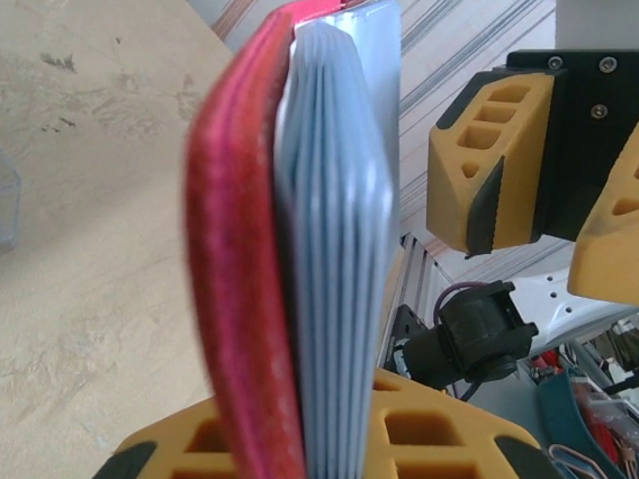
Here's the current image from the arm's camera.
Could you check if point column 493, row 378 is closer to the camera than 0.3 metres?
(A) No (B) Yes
(A) No
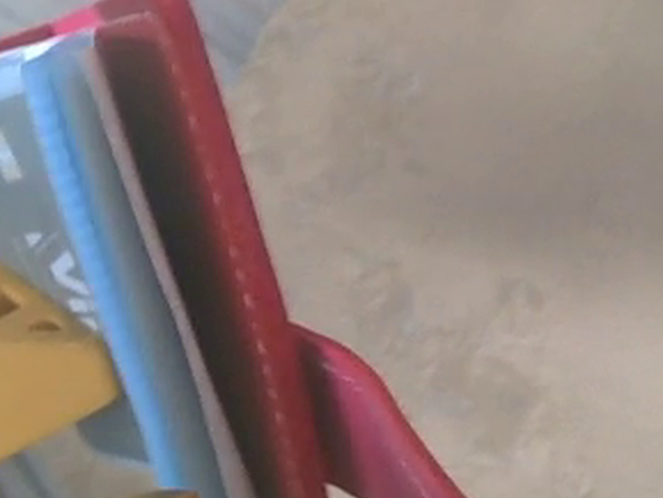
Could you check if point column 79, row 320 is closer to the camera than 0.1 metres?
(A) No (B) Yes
(A) No
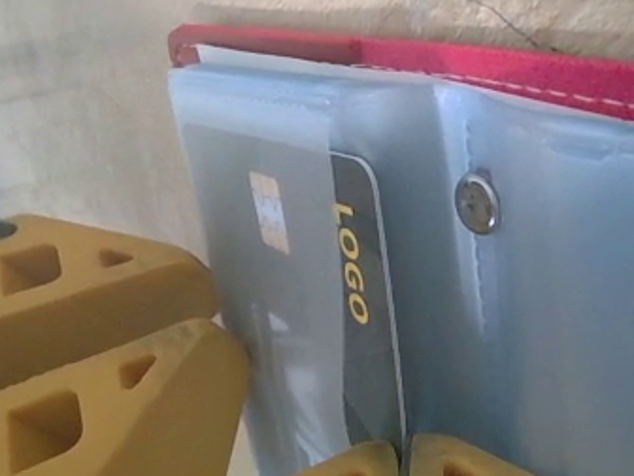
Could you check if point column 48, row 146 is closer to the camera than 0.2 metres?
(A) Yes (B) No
(B) No
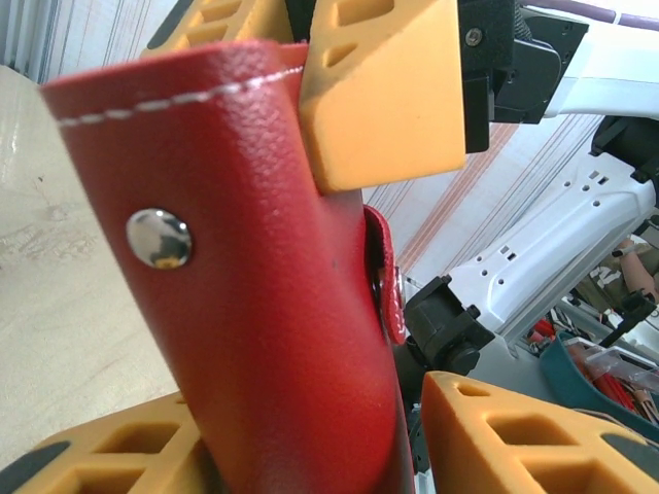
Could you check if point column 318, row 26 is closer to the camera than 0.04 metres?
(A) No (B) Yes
(A) No
